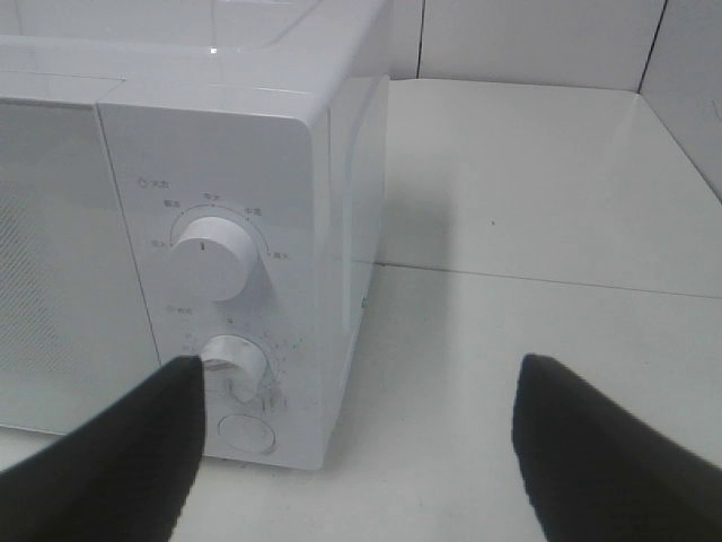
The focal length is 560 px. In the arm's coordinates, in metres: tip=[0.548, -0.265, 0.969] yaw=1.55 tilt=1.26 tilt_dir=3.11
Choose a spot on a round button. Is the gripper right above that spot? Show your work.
Round button: pixel (245, 431)
Spot straight below the gripper: below the image
Error right in the image ≈ -0.063 m
Error up in the image ≈ 0.127 m
Image right, in the arm's axes = (cos(yaw), sin(yaw)) = (cos(1.55), sin(1.55)) = (0.021, 1.000)
Image up, in the arm's axes = (-sin(yaw), cos(yaw)) = (-1.000, 0.021)
Move = error right · image right + error up · image up = -0.063 · (0.021, 1.000) + 0.127 · (-1.000, 0.021) = (-0.128, -0.060) m
New position = tip + move = (0.548, -0.265) + (-0.128, -0.060) = (0.420, -0.325) m
Length of the move = √((-0.128)² + (-0.060)²) = 0.141 m
Lined up (within 0.02 m)? 0.141 ≥ 0.02, so no
